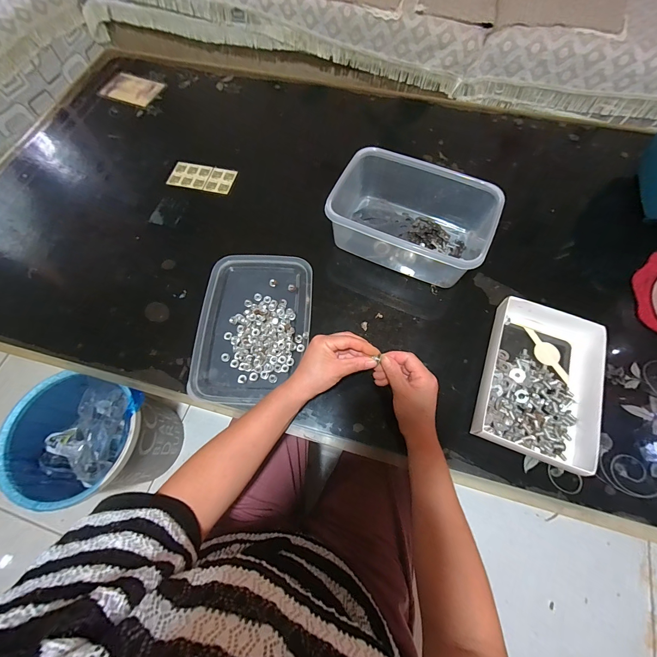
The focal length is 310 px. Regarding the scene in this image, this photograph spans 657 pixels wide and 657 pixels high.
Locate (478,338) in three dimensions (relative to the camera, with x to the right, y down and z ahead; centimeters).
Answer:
(22.8, 1.5, 47.7)

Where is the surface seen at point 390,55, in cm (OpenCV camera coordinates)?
(19.6, -85.9, 98.5)

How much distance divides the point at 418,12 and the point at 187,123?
0.77m

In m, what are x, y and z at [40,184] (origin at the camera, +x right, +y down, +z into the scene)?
(-0.533, -0.265, 0.580)

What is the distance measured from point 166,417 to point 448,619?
67.9 cm

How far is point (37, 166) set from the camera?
599mm

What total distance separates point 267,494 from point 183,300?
1.069 feet

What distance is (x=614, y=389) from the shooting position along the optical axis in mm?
445

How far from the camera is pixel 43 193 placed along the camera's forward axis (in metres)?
0.57

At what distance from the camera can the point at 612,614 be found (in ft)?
2.26

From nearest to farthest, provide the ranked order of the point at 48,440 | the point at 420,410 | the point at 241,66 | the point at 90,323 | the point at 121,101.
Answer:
the point at 420,410, the point at 90,323, the point at 48,440, the point at 121,101, the point at 241,66

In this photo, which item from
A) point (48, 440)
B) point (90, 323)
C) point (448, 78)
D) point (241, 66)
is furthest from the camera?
point (241, 66)

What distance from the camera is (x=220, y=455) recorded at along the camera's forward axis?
0.36m

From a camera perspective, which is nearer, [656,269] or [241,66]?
[656,269]

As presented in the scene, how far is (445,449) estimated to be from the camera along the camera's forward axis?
42.0 centimetres

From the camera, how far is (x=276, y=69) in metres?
1.19

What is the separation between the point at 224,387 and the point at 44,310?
323 mm

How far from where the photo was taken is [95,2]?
3.609 feet

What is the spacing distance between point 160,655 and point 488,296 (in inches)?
21.16

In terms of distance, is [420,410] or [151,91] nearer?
[420,410]

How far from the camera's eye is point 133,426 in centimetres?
59.1

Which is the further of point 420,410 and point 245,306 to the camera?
point 245,306

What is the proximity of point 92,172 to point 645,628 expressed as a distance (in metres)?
1.51
